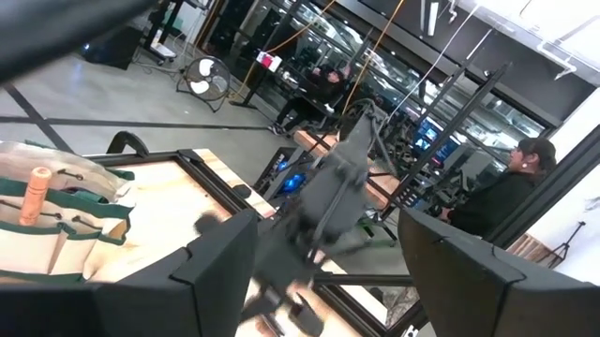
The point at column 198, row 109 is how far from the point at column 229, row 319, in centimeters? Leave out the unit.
395.6

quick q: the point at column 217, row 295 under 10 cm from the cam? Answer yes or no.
Yes

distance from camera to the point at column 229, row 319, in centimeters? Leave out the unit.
7.8

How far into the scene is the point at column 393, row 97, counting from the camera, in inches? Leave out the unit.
151.7

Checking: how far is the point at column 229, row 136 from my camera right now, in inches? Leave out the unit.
144.4

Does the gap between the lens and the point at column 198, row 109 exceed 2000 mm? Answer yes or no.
Yes

